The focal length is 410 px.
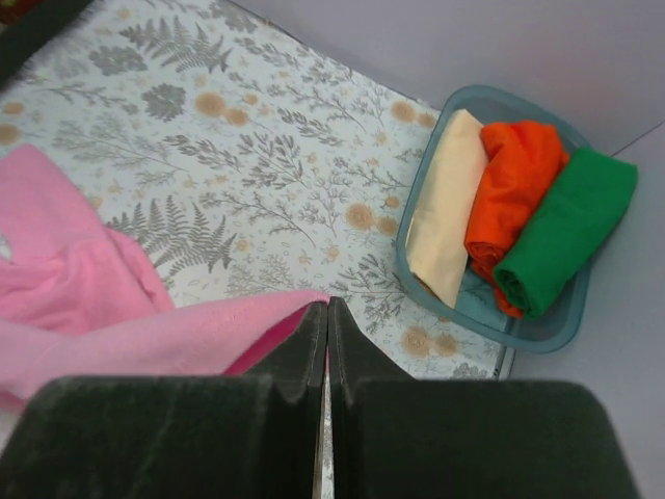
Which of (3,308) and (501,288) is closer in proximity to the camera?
(3,308)

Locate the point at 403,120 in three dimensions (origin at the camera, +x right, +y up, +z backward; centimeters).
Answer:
(11.0, 20.9, -63.5)

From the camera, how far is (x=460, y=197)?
53.5cm

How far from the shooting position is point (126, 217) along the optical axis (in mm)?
493

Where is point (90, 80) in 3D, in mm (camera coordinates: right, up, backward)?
(-325, 233, -542)

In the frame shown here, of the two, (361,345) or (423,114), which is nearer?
(361,345)

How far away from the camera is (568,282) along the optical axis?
52.6 cm

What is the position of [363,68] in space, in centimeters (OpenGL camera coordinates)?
(4.8, 29.7, -65.0)

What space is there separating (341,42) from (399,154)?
205 millimetres

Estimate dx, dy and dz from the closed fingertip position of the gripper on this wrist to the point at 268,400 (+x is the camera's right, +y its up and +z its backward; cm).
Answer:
(-0.5, 0.6, 11.2)

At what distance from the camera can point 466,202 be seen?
1.754 ft

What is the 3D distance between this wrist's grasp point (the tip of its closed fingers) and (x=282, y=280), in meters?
0.366

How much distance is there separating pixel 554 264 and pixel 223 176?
16.82 inches

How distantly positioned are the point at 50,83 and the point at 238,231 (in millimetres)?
317

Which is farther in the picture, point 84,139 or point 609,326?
point 84,139

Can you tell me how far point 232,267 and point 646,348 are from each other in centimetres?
45.0

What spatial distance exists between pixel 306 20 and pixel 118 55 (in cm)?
27.9

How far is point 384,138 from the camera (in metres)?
0.615

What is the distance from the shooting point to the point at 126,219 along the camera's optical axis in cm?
49.2

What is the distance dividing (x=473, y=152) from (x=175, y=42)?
46.0 cm

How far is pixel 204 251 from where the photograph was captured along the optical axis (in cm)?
50.1

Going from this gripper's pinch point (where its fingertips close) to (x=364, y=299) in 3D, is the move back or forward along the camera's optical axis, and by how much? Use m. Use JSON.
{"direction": "forward", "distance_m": 0.375}

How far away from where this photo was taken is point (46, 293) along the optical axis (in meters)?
0.443

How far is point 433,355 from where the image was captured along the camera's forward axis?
1.709ft

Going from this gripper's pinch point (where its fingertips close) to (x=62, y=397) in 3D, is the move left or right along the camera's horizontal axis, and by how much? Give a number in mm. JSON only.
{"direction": "left", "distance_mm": 21}

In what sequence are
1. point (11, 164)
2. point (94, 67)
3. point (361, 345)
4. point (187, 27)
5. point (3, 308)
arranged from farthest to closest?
point (187, 27) > point (94, 67) > point (11, 164) > point (3, 308) > point (361, 345)

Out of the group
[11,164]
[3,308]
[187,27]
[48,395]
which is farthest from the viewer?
[187,27]
